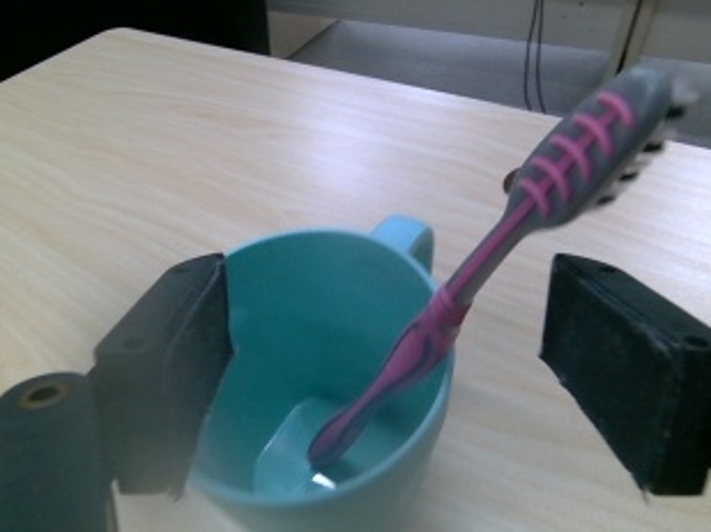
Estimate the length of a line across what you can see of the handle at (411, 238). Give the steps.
Actual size ≈ 2.2 cm
Edge pixels: (384, 220), (433, 252)
Size in the image = √((433 - 384)² + (252 - 220)²) = 59 px
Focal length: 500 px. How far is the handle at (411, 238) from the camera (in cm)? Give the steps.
Depth = focal length · actual size / size in the image = 500 · 2.2 / 59 = 18.6 cm
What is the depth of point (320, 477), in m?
0.20
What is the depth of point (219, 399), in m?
0.18
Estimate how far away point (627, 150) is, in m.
0.11
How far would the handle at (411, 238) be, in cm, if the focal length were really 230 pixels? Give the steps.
Depth = focal length · actual size / size in the image = 230 · 2.2 / 59 = 8.6 cm
